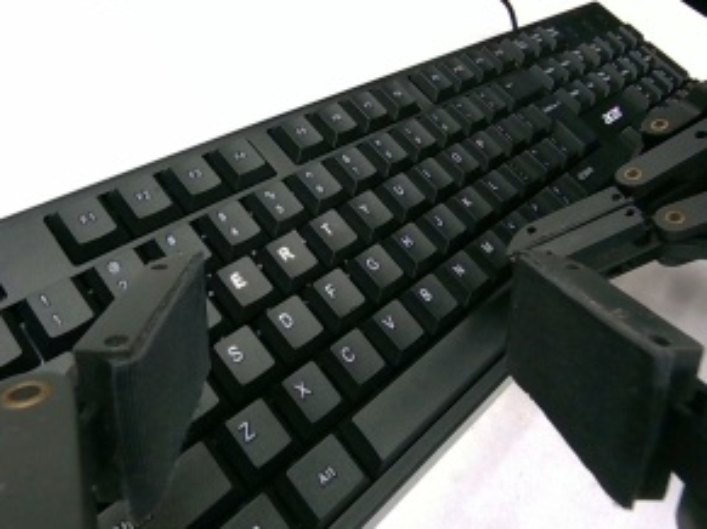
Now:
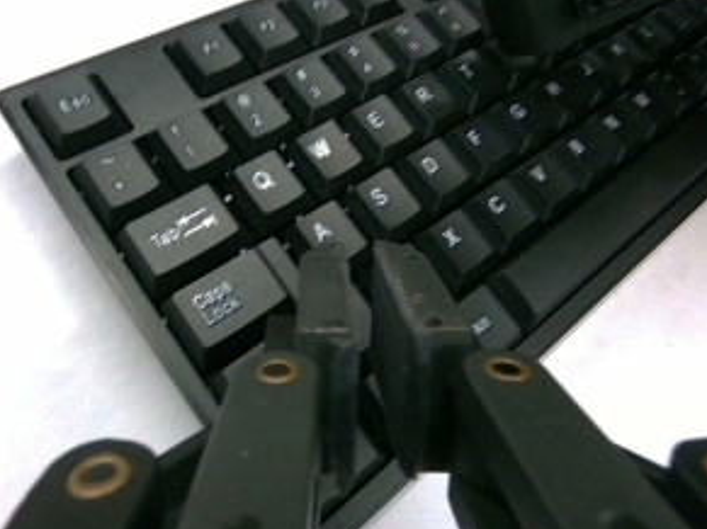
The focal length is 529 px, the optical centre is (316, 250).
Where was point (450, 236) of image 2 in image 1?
[302, 387]
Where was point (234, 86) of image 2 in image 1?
[106, 253]
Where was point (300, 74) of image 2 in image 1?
[170, 239]
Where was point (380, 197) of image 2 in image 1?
[236, 354]
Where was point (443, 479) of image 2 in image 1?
out of view
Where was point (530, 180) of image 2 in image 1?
[381, 329]
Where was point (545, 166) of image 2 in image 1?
[396, 314]
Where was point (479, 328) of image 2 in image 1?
[324, 478]
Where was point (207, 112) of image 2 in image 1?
[77, 280]
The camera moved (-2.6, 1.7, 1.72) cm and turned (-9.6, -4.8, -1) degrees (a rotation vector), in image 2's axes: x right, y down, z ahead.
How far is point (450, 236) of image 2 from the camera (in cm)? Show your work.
Match in image 1: (302, 387)
Lens distortion: small
Corrected for the turn = (302, 387) rotated by (9.6, 4.8, 1) degrees = (345, 296)
Parallax in x = 345 - 450 = -105 px
Pixels from centre = 345 - 316 = 29 px
Depth = (focal length * move right - pixels from centre * move ahead) / parallax = (529 * (-2.6) - 29 * 1.72) / (-105) = (-1375.4 - 49.88) / (-105) = -1425.28 / (-105) = 13.6 cm
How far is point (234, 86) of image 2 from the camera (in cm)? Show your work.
Match in image 1: (106, 253)
Lens distortion: small
Corrected for the turn = (106, 253) rotated by (9.6, 4.8, 1) degrees = (154, 162)
Parallax in x = 154 - 234 = -80 px
Pixels from centre = 154 - 316 = -162 px
Depth = (focal length * move right - pixels from centre * move ahead) / parallax = (529 * (-2.6) - (-162) * 1.72) / (-80) = (-1375.4 - (-278.64)) / (-80) = -1096.76 / (-80) = 13.7 cm
